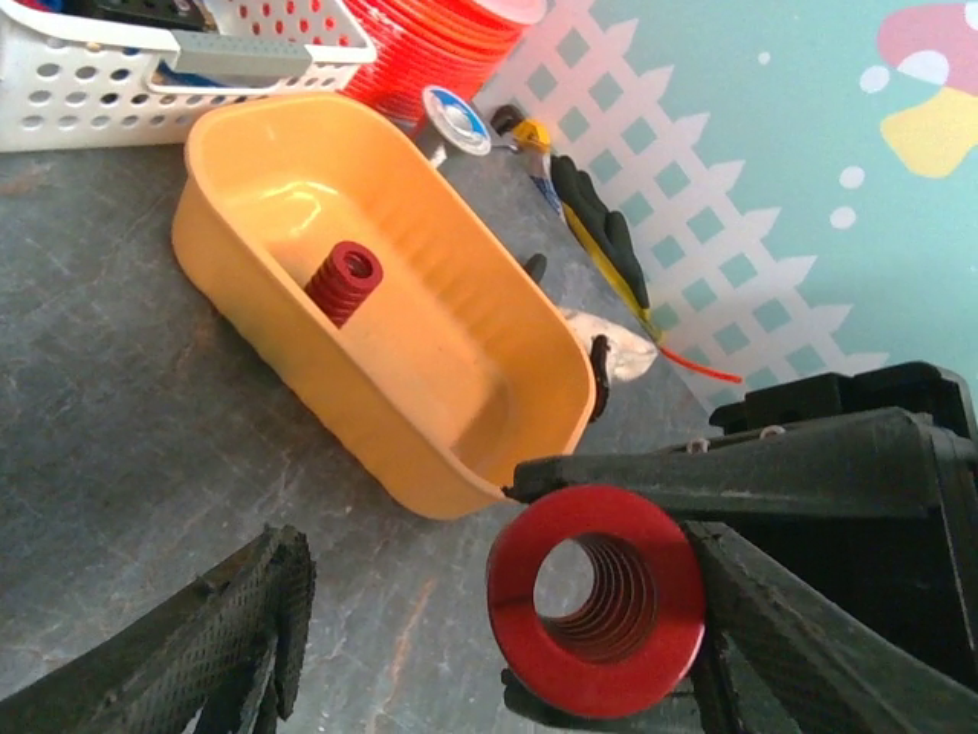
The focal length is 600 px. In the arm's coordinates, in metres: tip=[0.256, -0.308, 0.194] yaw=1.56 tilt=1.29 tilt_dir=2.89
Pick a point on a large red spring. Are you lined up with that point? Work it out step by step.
Large red spring: pixel (347, 276)
Going straight down, the gripper lands at: (502, 583)
Gap right in the image: about -0.006 m
Gap up in the image: about 0.193 m
Image right, in the arm's axes = (cos(yaw), sin(yaw)) = (cos(1.56), sin(1.56)) = (0.011, 1.000)
Image up, in the arm's axes = (-sin(yaw), cos(yaw)) = (-1.000, 0.011)
Move = gap right * image right + gap up * image up = -0.006 * (0.011, 1.000) + 0.193 * (-1.000, 0.011) = (-0.193, -0.004) m
Target = tip + move = (0.256, -0.308) + (-0.193, -0.004) = (0.063, -0.312) m
Length of the move = sqrt((-0.193)^2 + (-0.004)^2) = 0.193 m
Lined up (within 0.02 m)? 0.193 >= 0.02, so no
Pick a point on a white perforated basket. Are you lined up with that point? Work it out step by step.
White perforated basket: pixel (83, 84)
Going straight down, the gripper lands at: (502, 583)
Gap right in the image: about -0.137 m
Gap up in the image: about 0.221 m
Image right, in the arm's axes = (cos(yaw), sin(yaw)) = (cos(1.56), sin(1.56)) = (0.011, 1.000)
Image up, in the arm's axes = (-sin(yaw), cos(yaw)) = (-1.000, 0.011)
Move = gap right * image right + gap up * image up = -0.137 * (0.011, 1.000) + 0.221 * (-1.000, 0.011) = (-0.223, -0.135) m
Target = tip + move = (0.256, -0.308) + (-0.223, -0.135) = (0.033, -0.443) m
Length of the move = sqrt((-0.223)^2 + (-0.135)^2) = 0.261 m
Lined up (within 0.02 m)? 0.261 >= 0.02, so no
